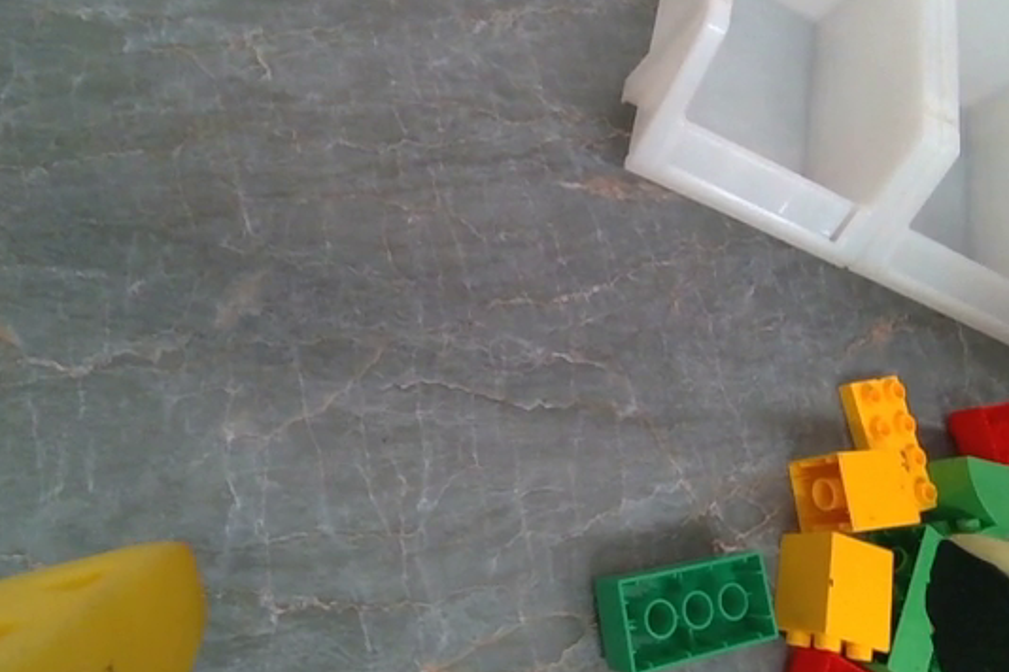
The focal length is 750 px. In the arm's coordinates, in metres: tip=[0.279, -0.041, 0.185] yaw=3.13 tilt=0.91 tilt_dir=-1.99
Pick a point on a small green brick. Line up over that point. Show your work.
Small green brick: at (902, 667)
Spot straight below the gripper: (328, 580)
Gap right in the picture ~ 0.213 m
Gap up in the picture ~ -0.035 m
Picture right, in the arm's axes = (cos(yaw), sin(yaw)) = (cos(3.13), sin(3.13)) = (-1.000, 0.012)
Picture up, in the arm's axes = (-sin(yaw), cos(yaw)) = (-0.012, -1.000)
Move = gap right * picture right + gap up * picture up = 0.213 * (-1.000, 0.012) + (-0.035) * (-0.012, -1.000) = (-0.213, 0.038) m
New position = tip + move = (0.279, -0.041) + (-0.213, 0.038) = (0.066, -0.003) m
Length of the move = sqrt((-0.213)**2 + 0.038**2) = 0.216 m
Lined up before the move (within 0.02 m)? 0.216 >= 0.02, so no
